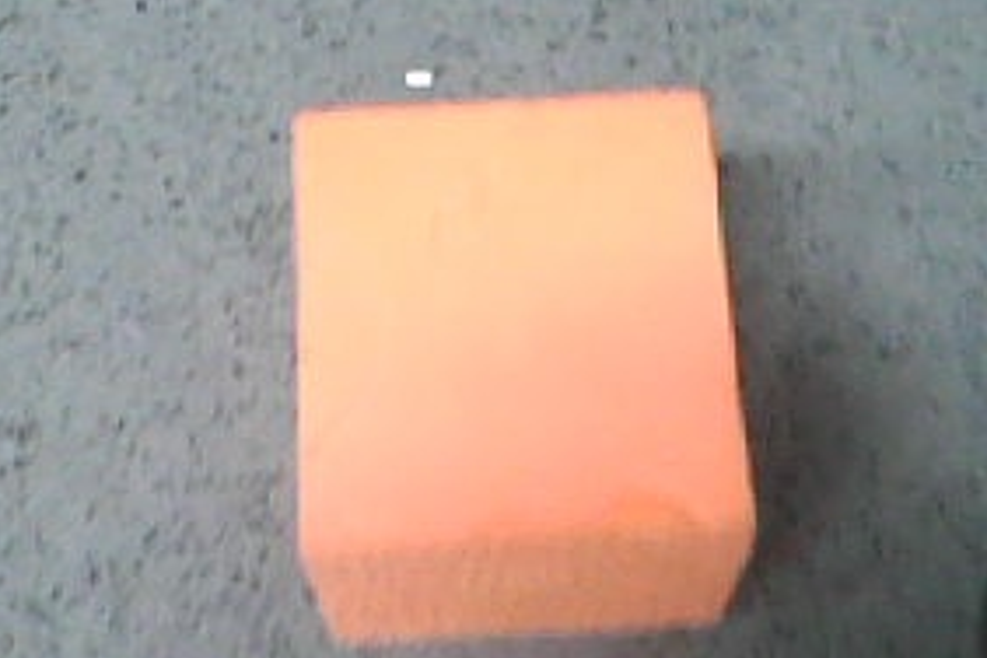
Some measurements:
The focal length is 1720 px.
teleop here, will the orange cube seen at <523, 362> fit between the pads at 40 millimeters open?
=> no
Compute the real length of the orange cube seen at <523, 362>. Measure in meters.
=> roughly 0.083 meters
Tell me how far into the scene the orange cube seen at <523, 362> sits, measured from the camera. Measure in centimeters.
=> roughly 22.9 centimeters
